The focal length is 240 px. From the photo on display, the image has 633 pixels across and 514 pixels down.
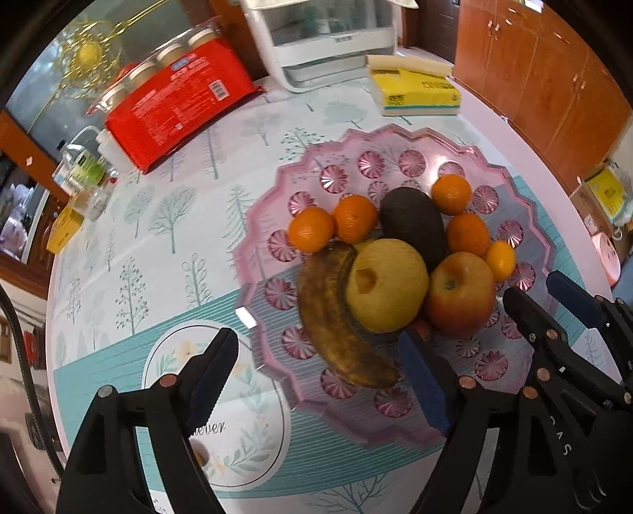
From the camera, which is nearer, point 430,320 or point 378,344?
point 430,320

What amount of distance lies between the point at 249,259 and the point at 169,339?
0.541 feet

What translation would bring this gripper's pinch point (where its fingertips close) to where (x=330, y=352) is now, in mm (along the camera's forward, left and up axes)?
(24, -11, -21)

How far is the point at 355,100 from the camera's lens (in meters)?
0.340

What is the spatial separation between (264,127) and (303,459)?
45.5 centimetres

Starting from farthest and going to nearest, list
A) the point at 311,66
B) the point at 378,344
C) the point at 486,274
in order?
the point at 311,66 → the point at 378,344 → the point at 486,274

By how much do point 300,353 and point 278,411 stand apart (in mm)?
83

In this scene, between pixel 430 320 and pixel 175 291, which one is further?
pixel 175 291

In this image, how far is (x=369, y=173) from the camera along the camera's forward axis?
0.230m

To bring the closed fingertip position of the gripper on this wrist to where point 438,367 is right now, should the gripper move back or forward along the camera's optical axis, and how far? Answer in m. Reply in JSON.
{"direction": "back", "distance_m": 0.049}

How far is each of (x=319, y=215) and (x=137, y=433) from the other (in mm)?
364

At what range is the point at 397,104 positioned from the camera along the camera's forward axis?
0.288 meters

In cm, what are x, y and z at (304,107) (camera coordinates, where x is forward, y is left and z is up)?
(35.4, 1.8, 27.7)

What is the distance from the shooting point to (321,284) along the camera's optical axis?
0.585 feet

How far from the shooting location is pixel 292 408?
0.137m

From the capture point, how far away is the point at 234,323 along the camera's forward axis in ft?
0.788

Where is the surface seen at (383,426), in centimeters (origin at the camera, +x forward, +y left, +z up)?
(12.8, -4.5, -10.2)

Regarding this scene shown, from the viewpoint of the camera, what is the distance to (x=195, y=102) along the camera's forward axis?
33.3 centimetres

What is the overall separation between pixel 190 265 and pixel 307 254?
161mm

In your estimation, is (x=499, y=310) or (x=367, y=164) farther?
(x=367, y=164)

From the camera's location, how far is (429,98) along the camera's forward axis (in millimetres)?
270

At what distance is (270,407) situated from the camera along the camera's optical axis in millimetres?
203

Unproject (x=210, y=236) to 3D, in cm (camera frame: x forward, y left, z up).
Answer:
(28.6, 13.2, 4.0)

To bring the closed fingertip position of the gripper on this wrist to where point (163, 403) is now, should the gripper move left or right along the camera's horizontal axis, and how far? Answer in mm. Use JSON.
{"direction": "left", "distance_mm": 50}

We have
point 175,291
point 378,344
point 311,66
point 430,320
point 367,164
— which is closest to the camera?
point 430,320

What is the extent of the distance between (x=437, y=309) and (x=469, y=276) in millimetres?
34

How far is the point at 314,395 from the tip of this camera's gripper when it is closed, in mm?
51
